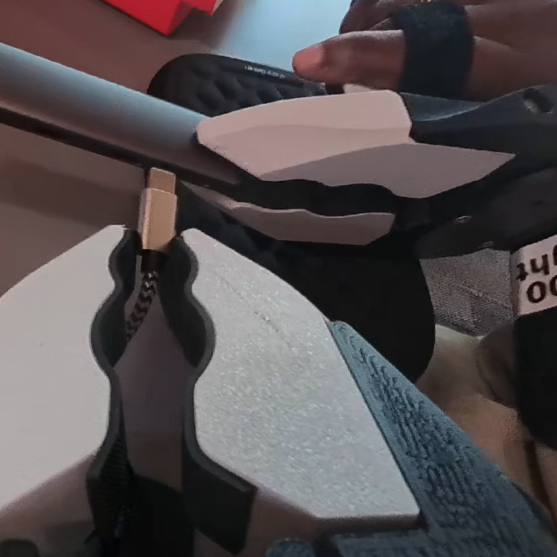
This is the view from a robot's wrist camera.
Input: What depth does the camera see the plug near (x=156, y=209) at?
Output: 0.133m
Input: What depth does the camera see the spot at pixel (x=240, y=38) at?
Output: 0.325m
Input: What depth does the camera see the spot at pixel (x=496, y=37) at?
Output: 0.189m
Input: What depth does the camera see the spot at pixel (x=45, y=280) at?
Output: 0.100m
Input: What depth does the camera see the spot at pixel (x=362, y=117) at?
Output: 0.151m
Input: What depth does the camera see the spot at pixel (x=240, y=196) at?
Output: 0.162m
